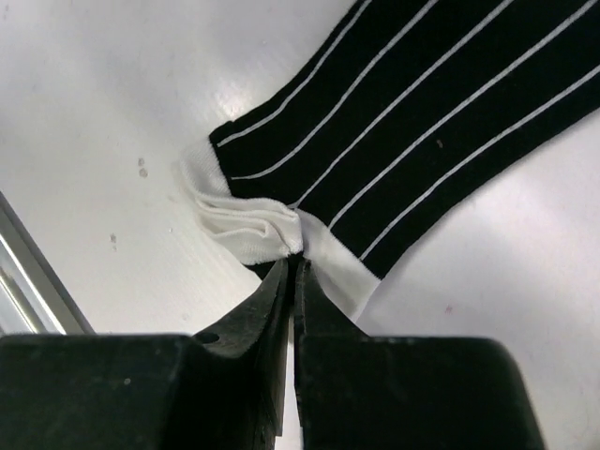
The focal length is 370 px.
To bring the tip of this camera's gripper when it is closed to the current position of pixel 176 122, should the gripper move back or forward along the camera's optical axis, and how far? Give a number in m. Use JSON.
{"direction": "forward", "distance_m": 0.019}

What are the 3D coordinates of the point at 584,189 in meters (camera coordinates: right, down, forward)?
(0.094, -0.011, 0.123)

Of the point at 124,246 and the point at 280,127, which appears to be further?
the point at 124,246

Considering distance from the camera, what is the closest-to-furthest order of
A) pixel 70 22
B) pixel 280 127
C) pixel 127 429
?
pixel 127 429 < pixel 280 127 < pixel 70 22

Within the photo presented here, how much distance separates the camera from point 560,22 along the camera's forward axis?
0.12m

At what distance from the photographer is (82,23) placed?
177 millimetres

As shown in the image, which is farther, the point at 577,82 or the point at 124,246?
the point at 124,246

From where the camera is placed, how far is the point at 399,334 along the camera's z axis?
0.486ft

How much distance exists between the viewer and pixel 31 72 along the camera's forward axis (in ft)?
0.62

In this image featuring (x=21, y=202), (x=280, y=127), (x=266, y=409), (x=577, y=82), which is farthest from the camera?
(x=21, y=202)

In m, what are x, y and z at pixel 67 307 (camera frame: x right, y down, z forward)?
(-0.133, 0.046, 0.201)

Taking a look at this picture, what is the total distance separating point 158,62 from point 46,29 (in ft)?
0.23

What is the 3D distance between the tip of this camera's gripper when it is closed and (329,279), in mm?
15

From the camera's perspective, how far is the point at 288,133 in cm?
14.9

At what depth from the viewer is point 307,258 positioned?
0.493 ft

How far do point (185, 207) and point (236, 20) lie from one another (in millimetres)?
85

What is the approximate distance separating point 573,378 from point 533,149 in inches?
3.27

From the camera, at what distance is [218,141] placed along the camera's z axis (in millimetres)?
159

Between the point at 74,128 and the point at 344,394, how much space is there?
207 millimetres

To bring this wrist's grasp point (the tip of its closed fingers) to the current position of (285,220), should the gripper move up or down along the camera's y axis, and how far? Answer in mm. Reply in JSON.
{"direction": "up", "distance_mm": 19}

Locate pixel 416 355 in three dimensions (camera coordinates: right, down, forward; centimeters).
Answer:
(1.0, 1.2, 3.3)

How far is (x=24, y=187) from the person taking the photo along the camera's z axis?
201mm

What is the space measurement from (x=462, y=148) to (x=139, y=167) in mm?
144

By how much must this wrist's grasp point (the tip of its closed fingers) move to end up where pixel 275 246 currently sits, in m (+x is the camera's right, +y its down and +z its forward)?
(-0.008, -0.009, -0.001)

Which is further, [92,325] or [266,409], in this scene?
[92,325]

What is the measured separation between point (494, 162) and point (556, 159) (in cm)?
2.0

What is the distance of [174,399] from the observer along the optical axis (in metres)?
0.03
